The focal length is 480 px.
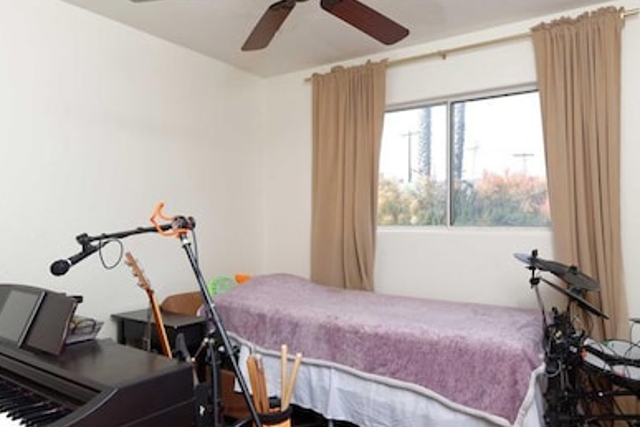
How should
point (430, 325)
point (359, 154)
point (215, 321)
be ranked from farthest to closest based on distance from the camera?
1. point (359, 154)
2. point (430, 325)
3. point (215, 321)

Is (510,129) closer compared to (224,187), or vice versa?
(510,129)

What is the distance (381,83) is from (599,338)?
2.15 metres

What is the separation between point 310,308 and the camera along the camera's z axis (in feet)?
9.30

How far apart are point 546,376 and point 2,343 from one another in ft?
7.09

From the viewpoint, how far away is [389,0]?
2.83 m

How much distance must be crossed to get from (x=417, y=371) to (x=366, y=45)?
91.6 inches

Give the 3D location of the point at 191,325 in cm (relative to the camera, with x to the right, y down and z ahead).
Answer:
(-76, 66, 280)

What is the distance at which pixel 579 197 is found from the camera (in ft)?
9.16

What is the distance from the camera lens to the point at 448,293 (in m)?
3.33

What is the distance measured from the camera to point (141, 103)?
331cm

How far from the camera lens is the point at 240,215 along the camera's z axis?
406 cm

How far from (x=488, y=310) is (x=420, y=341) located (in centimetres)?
71

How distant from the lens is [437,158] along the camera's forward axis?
11.6 feet

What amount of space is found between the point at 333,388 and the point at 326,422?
0.48m

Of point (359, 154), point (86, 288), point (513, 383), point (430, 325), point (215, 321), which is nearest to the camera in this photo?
point (215, 321)

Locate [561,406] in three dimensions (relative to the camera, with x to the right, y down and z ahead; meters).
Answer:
(1.02, 0.82, 2.04)

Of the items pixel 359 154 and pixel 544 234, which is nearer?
pixel 544 234

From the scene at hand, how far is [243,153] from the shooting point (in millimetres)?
4125

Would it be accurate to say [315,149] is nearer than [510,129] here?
No

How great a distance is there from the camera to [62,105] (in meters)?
2.86

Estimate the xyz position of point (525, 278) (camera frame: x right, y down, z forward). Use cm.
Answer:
(129, 42, 306)

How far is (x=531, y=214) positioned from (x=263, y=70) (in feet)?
7.94
